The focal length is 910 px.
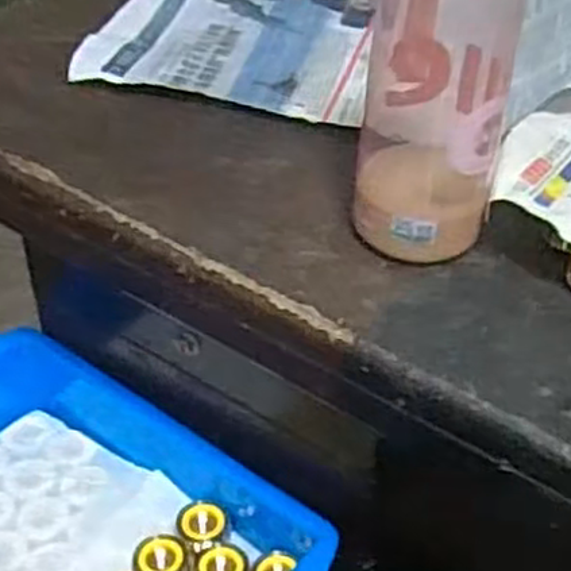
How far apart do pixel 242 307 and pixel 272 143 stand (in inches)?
5.54

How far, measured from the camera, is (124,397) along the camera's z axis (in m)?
0.757

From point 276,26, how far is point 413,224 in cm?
29.5

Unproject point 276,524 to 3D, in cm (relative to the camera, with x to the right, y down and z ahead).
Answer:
(-0.7, 18.4, 69.5)

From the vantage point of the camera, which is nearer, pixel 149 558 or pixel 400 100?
pixel 400 100

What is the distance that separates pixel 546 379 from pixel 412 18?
0.204 meters

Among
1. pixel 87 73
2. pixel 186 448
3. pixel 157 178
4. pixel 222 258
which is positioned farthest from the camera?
pixel 186 448

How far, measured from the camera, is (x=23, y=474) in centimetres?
74.8

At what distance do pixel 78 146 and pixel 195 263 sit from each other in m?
0.133

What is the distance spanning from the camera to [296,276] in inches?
19.58

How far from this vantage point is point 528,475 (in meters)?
0.430

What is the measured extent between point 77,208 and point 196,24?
23.3 cm

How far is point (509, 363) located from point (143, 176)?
0.251m

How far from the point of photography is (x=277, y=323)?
49.0cm

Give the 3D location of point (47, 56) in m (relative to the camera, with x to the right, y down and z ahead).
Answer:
(-0.160, -0.154, 0.647)

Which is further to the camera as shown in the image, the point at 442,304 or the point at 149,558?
the point at 149,558

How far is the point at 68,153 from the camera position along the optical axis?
578 mm

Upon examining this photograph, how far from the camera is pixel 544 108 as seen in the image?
1.855 feet

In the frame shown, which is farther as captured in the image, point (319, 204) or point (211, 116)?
point (211, 116)

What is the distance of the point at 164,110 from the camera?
61.6 centimetres

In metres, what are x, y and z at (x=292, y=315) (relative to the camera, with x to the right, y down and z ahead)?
(0.004, 0.016, 0.479)

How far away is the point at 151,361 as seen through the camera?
703 millimetres

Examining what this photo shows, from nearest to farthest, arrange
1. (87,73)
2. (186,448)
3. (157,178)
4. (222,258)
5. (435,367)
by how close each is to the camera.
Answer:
(435,367), (222,258), (157,178), (87,73), (186,448)
